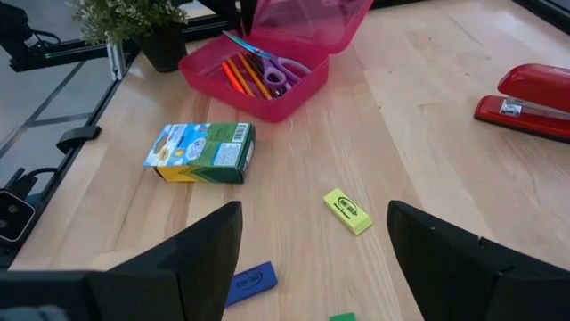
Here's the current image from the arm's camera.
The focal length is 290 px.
(1) If the robot collected items in top-down order as shown in the photo, which of the blue eraser at column 254, row 281 or the scissors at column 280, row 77 would be collected earlier?
Solution: the scissors
(2) If the picture were mirrored vertically, on which side of the yellow eraser at column 351, row 214 would the blue eraser at column 254, row 281 show up, right or left?
Solution: left
(3) Picture a shutter sliding down over the image from the top. Which gets covered first: the scissors or the blue eraser at column 254, row 281?
Solution: the scissors
(4) If the blue eraser at column 254, row 281 and the yellow eraser at column 351, row 214 are sorted by x with reverse=True, which ends up last, the blue eraser at column 254, row 281 or the yellow eraser at column 351, row 214?
Solution: the blue eraser
